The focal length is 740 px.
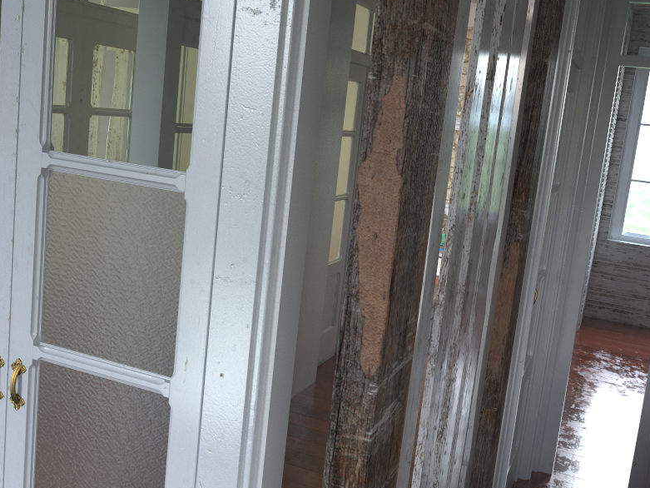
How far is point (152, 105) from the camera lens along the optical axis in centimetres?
149

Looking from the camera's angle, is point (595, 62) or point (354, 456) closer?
point (354, 456)

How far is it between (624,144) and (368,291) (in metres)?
6.80

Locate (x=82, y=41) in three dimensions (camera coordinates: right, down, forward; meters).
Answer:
(-0.50, -0.42, 1.54)

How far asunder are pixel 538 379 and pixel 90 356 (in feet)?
8.66

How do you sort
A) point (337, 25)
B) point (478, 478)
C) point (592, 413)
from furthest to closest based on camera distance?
1. point (592, 413)
2. point (337, 25)
3. point (478, 478)

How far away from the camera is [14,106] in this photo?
162 cm

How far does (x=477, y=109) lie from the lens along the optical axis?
1548 mm

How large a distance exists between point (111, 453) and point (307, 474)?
2.14 meters

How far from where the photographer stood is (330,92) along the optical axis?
4311 mm

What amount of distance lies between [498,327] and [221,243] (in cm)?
114

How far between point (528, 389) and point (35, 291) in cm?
269

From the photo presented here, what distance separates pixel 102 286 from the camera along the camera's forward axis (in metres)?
1.60

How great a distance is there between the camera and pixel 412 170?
1.03 meters

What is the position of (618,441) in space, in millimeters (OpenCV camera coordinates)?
(1764, 1187, 4378)

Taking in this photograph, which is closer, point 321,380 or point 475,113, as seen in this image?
point 475,113

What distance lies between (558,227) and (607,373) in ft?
8.33

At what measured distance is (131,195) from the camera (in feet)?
5.06

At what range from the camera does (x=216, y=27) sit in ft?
4.58

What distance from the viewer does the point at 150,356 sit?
5.17 feet

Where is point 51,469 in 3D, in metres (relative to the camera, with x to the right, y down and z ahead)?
(-0.62, 0.51, 1.73)

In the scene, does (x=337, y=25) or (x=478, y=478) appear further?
(x=337, y=25)

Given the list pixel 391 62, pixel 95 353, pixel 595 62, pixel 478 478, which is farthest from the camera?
pixel 595 62
